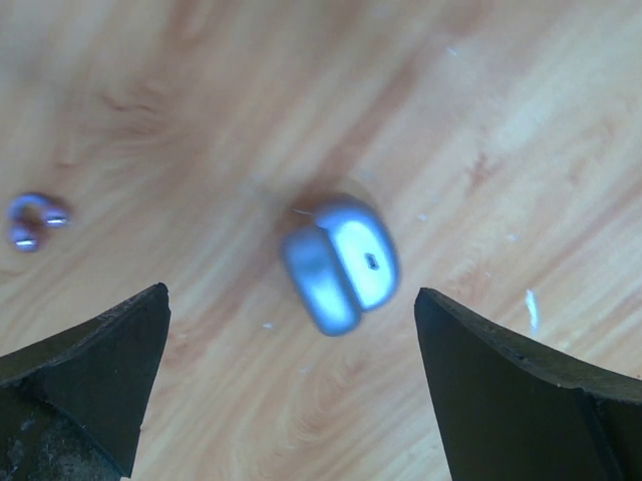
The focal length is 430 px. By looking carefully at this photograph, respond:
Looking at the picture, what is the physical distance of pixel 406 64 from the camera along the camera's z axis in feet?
0.681

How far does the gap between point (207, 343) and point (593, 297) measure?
9.30 inches

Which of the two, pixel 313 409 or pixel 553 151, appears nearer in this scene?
pixel 553 151

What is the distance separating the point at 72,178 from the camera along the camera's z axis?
0.681 ft

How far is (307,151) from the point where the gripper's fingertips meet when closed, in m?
0.093

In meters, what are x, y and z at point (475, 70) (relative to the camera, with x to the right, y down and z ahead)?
(0.074, -0.081, 0.212)

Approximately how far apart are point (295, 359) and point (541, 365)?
0.195 m

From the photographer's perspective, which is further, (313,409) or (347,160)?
(313,409)

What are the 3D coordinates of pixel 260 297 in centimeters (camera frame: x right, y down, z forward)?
(-3.5, 3.2, 24.6)

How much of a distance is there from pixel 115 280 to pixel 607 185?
0.274 metres

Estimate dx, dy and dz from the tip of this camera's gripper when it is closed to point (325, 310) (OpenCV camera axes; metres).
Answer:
(0.012, 0.014, 0.057)

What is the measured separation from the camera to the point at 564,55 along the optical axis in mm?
215

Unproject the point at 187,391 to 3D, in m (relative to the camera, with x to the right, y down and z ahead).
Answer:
(-0.084, 0.095, 0.265)

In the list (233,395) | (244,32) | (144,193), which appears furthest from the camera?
(233,395)

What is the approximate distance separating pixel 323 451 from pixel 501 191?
205 mm

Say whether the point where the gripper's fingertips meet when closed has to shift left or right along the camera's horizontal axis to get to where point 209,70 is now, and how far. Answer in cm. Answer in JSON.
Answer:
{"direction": "left", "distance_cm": 4.1}

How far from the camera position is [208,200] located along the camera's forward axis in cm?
22.1

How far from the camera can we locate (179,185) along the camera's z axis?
21.6 cm

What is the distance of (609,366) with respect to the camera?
0.973 feet

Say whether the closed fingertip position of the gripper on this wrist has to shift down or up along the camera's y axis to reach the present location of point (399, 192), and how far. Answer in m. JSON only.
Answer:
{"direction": "up", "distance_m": 0.044}

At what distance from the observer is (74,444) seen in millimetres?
81

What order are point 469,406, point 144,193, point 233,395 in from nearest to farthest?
1. point 469,406
2. point 144,193
3. point 233,395

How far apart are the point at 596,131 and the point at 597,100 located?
0.052 ft

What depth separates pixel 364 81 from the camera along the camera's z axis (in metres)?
0.208

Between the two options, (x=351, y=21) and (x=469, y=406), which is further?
(x=351, y=21)

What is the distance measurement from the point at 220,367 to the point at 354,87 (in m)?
0.177

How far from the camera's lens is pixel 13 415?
0.205 ft
